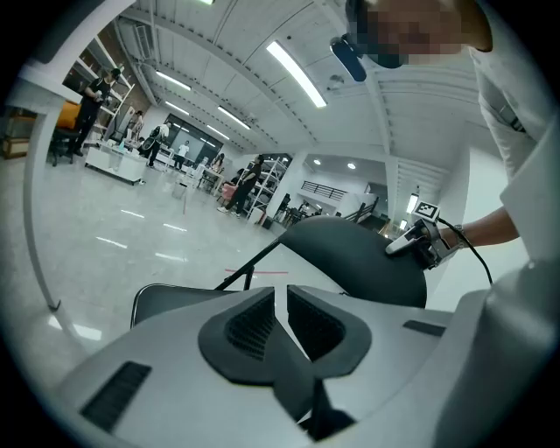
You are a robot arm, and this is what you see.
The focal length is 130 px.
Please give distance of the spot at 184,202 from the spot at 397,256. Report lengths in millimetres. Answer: 2774 mm
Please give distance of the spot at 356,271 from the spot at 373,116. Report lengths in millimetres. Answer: 2758 mm
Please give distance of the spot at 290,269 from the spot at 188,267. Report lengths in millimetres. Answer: 1369 mm
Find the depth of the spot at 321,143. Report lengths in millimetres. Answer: 3292 mm
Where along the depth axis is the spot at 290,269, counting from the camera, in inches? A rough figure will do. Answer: 74 in
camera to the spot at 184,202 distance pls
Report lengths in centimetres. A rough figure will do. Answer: 208 cm
